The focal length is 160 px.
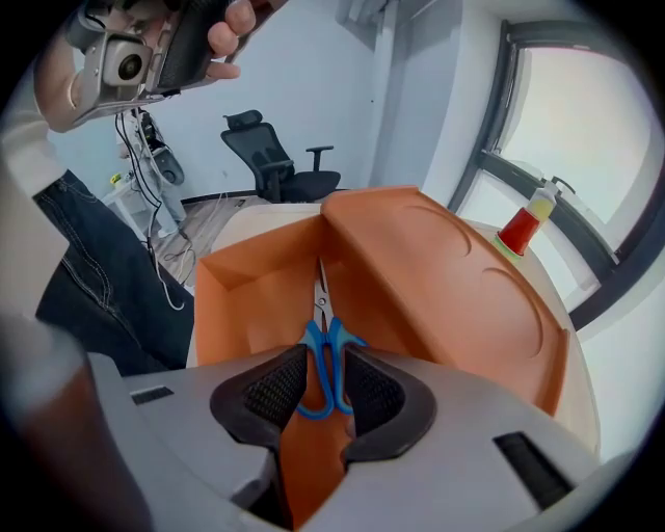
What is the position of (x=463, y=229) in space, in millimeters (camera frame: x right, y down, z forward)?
(147, -43, 140)

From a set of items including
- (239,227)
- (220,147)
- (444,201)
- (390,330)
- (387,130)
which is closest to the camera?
(390,330)

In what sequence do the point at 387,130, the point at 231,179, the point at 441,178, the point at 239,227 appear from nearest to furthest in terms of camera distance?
1. the point at 239,227
2. the point at 441,178
3. the point at 387,130
4. the point at 231,179

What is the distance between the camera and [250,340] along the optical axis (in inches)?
4.97

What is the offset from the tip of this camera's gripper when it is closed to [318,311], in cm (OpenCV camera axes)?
(-0.4, -1.3, 3.6)

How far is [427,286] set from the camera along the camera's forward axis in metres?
0.097

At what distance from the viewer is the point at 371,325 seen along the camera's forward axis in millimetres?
133

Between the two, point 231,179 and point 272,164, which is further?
point 231,179

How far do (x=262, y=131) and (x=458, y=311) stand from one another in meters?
1.642

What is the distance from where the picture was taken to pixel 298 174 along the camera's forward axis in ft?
3.847

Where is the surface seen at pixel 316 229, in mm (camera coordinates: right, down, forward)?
(-14, -40, 158)

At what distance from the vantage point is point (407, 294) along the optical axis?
9.3 cm

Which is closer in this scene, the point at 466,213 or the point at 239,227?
the point at 239,227

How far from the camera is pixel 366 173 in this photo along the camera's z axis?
128.5 cm

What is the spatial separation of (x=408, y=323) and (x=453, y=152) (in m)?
1.048

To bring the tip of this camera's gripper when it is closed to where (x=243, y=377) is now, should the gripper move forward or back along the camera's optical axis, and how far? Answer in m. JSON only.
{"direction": "back", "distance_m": 0.051}

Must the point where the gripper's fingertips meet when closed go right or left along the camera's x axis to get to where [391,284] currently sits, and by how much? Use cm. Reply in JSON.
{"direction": "right", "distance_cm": 4.6}

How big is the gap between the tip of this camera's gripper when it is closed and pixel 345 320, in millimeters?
39

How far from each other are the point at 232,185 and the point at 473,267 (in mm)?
2326

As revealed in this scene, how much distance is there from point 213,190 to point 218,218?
588 mm

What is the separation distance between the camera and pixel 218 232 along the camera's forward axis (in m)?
1.377

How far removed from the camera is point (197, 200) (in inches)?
68.69

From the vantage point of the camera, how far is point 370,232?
0.129 meters

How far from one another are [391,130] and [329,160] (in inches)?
27.77

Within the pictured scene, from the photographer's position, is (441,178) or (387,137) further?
(387,137)

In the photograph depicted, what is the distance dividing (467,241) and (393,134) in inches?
58.82

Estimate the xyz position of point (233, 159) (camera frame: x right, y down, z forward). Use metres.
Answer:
(-1.118, -1.256, 1.434)
